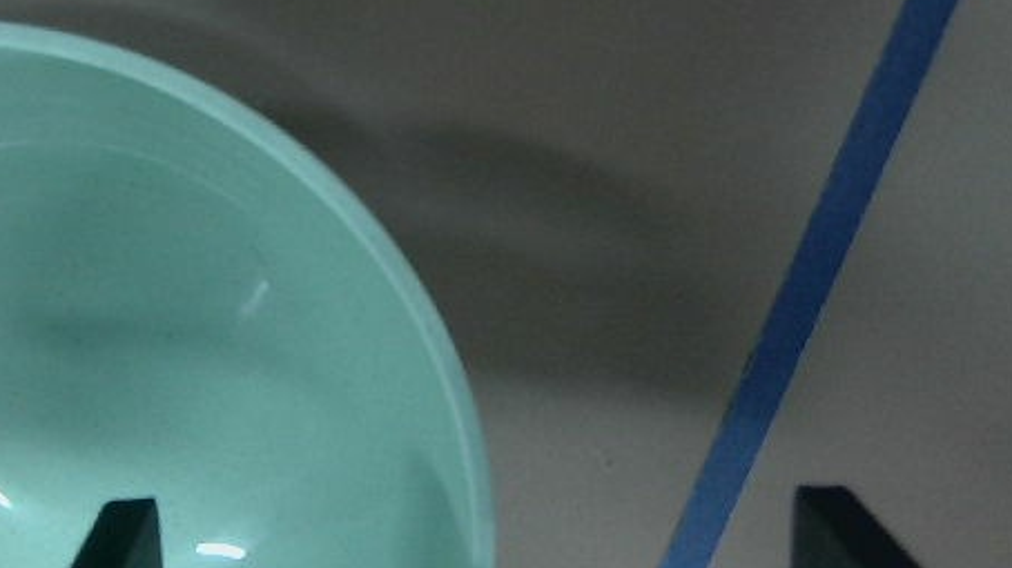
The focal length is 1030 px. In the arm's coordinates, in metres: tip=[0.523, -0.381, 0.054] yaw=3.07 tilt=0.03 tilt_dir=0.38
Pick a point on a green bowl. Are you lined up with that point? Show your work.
Green bowl: at (5, 366)
Spot straight below the gripper: (469, 516)
Offset right in the image ≈ -0.088 m
Offset up in the image ≈ 0.011 m
Image right, in the arm's axes = (cos(yaw), sin(yaw)) = (cos(3.07), sin(3.07)) = (-0.997, 0.072)
Image up, in the arm's axes = (-sin(yaw), cos(yaw)) = (-0.072, -0.997)
Move = offset right × image right + offset up × image up = -0.088 × (-0.997, 0.072) + 0.011 × (-0.072, -0.997) = (0.087, -0.017) m
New position = tip + move = (0.523, -0.381) + (0.087, -0.017) = (0.610, -0.398) m
Length of the move = √(0.087² + (-0.017)²) = 0.089 m
Lined up (within 0.02 m)? 0.089 ≥ 0.02, so no
